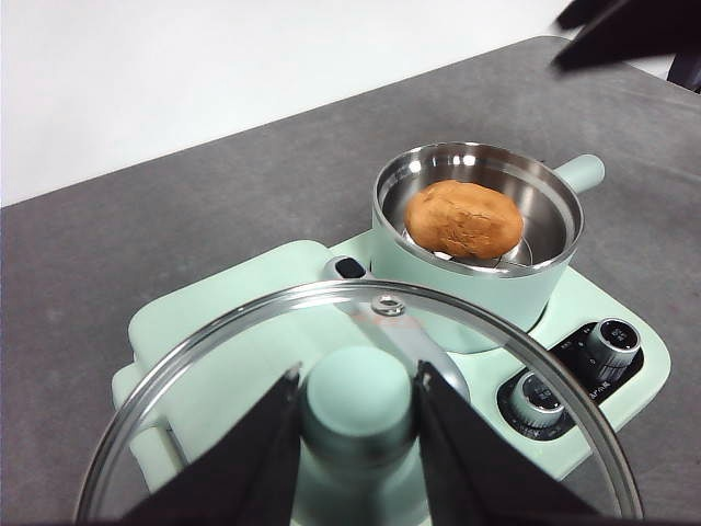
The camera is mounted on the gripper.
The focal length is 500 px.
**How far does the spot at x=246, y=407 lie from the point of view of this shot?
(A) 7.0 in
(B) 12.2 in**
B

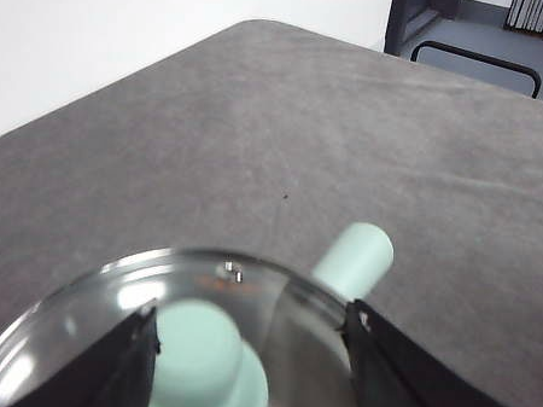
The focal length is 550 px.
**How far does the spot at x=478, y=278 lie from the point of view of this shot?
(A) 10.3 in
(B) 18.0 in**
B

